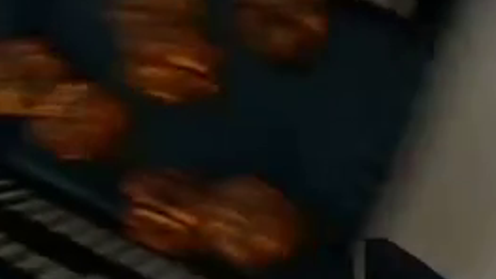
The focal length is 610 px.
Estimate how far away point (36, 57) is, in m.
0.173
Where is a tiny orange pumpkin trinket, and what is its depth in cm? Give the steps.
Pixel: (249, 223)
Endpoints: (208, 198), (293, 251)
Apparent size = sqrt((293 - 208)^2 + (251 - 198)^2) = 100 px
True size ≈ 2.8 cm
Depth = focal length * true size / apparent size = 610 * 2.8 / 100 = 17.1 cm
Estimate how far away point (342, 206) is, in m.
0.169
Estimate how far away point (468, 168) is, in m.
0.167
